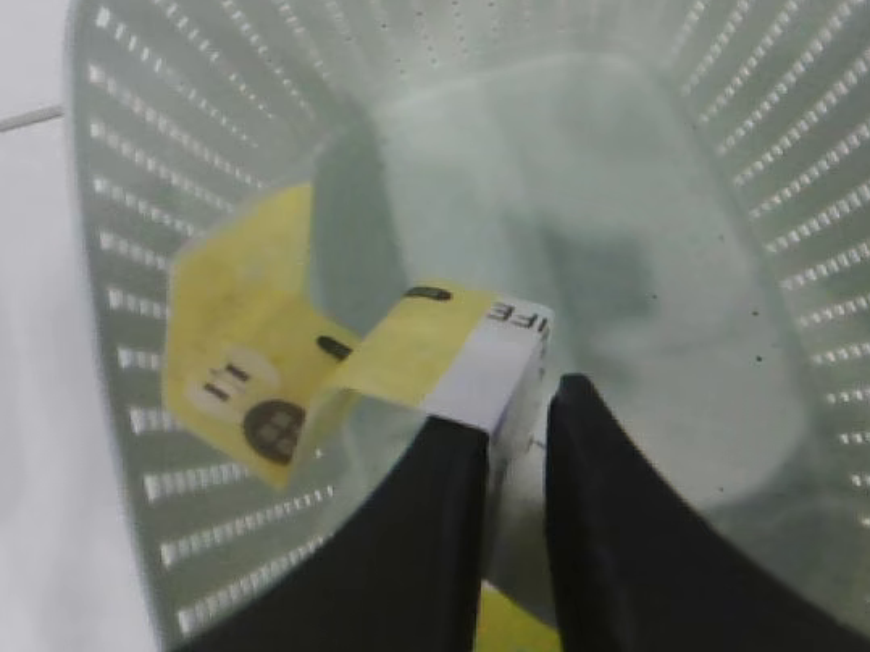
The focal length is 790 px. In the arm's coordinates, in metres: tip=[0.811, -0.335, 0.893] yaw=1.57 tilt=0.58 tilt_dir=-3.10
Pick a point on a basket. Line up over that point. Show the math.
Basket: pixel (643, 107)
Where the gripper would land: (511, 401)
Gap right in the picture ≈ 0.040 m
Gap up in the picture ≈ 0.081 m
Picture right, in the arm's axes = (cos(yaw), sin(yaw)) = (cos(1.57), sin(1.57)) = (0.001, 1.000)
Picture up, in the arm's axes = (-sin(yaw), cos(yaw)) = (-1.000, 0.001)
Move = gap right * picture right + gap up * picture up = 0.040 * (0.001, 1.000) + 0.081 * (-1.000, 0.001) = (-0.081, 0.040) m
Target = tip + move = (0.811, -0.335) + (-0.081, 0.040) = (0.730, -0.295) m
Distance to move = sqrt((-0.081)^2 + 0.040^2) = 0.090 m
Lined up before the move (within 0.02 m)? 0.090 >= 0.02, so no
